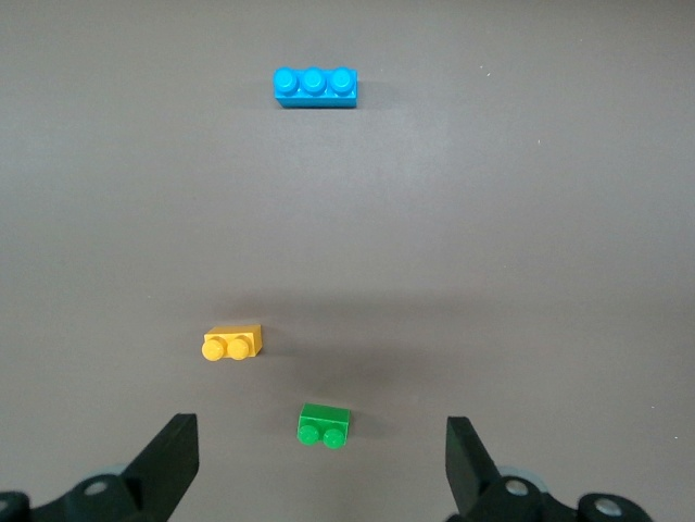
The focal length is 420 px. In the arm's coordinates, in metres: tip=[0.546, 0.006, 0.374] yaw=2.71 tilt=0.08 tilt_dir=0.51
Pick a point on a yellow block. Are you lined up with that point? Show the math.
Yellow block: pixel (237, 343)
Where the gripper would land: (357, 268)
Gap right in the picture ≈ -0.143 m
Gap up in the picture ≈ -0.079 m
Picture right, in the arm's axes = (cos(yaw), sin(yaw)) = (cos(2.71), sin(2.71)) = (-0.908, 0.418)
Picture up, in the arm's axes = (-sin(yaw), cos(yaw)) = (-0.418, -0.908)
Move = gap right × picture right + gap up × picture up = -0.143 × (-0.908, 0.418) + (-0.079) × (-0.418, -0.908) = (0.163, 0.012) m
Target = tip + move = (0.546, 0.006) + (0.163, 0.012) = (0.709, 0.018) m
Distance to move = √(0.163² + 0.012²) = 0.163 m
Lined up (within 0.02 m)? 0.163 ≥ 0.02, so no
